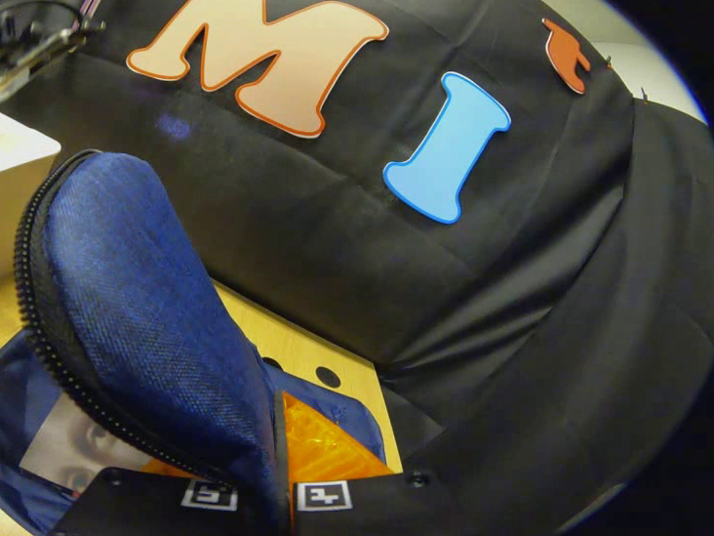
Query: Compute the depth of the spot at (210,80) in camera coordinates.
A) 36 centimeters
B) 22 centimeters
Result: A
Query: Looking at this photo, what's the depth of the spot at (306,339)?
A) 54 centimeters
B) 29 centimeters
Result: A
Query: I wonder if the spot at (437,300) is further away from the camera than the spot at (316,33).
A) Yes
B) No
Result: A
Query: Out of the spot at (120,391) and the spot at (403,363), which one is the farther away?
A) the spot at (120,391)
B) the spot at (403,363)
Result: B
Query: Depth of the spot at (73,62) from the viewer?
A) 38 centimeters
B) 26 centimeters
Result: B
